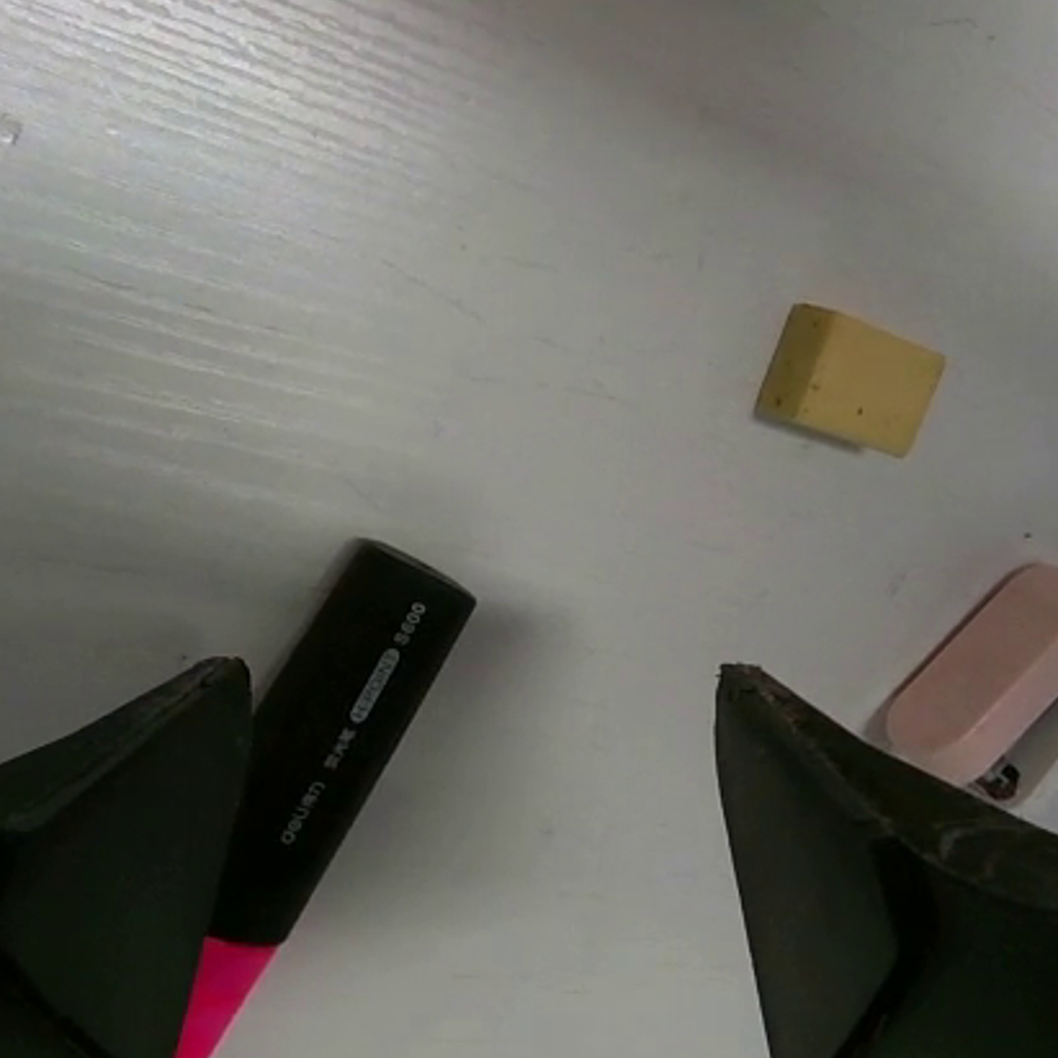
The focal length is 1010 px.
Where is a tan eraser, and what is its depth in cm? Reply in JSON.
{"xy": [850, 377], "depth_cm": 19.3}
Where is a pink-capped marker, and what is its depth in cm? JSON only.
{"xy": [328, 755], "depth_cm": 17.4}
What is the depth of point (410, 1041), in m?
0.224
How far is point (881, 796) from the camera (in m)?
0.093
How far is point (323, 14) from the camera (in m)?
0.143
